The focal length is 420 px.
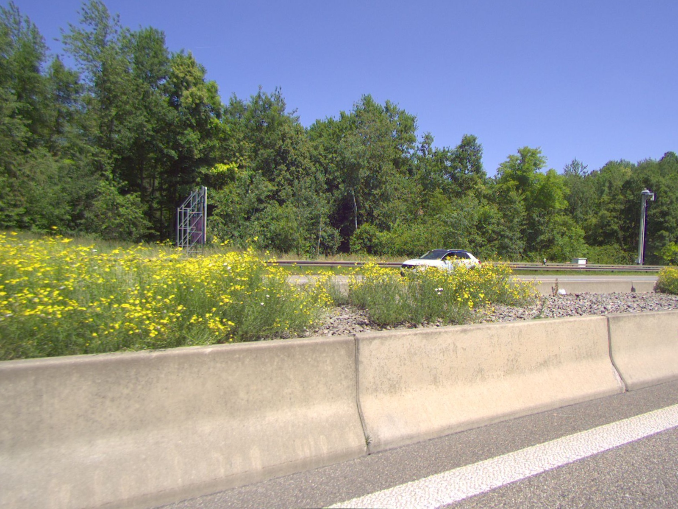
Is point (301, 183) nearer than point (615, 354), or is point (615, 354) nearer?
point (615, 354)

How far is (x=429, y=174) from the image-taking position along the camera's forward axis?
5329 centimetres

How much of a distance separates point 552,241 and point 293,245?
33.1m

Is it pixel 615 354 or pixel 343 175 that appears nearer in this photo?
pixel 615 354

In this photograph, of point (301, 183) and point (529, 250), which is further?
point (529, 250)

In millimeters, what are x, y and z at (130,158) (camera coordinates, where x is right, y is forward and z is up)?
(-18444, 37183, 8200)

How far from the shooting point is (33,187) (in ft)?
90.4

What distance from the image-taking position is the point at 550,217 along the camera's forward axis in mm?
50533

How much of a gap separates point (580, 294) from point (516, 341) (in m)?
4.41

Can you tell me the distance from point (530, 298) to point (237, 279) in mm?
5254

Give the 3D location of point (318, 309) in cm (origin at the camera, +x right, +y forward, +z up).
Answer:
(-20, 401, -51)

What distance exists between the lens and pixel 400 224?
40.3 metres

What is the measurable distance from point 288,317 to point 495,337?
2.01 metres

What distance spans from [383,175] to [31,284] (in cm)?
3906

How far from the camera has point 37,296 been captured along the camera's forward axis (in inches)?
113

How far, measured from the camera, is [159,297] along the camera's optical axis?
3086 mm

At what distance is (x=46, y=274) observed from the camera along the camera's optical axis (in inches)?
116

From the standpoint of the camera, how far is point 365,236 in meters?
39.7

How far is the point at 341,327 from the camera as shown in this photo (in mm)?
4251

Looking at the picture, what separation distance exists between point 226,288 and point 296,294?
865mm

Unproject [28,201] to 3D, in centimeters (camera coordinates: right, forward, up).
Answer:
(-1902, 2580, 311)

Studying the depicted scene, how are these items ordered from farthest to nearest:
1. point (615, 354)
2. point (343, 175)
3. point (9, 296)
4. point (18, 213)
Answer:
point (343, 175), point (18, 213), point (615, 354), point (9, 296)

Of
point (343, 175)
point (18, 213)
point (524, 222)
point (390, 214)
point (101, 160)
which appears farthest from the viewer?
point (524, 222)
